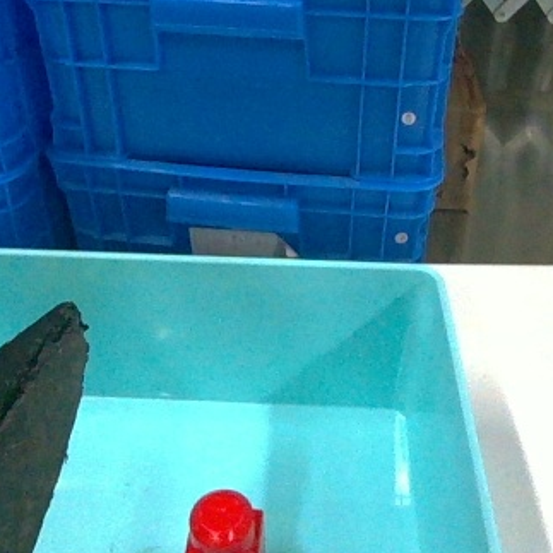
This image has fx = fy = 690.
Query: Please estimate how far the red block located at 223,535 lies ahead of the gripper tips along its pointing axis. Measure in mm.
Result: 87 mm
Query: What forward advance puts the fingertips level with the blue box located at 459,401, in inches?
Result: 4.7 in
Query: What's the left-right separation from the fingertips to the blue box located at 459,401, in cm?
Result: right by 5.2 cm
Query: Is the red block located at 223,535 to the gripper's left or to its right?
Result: left
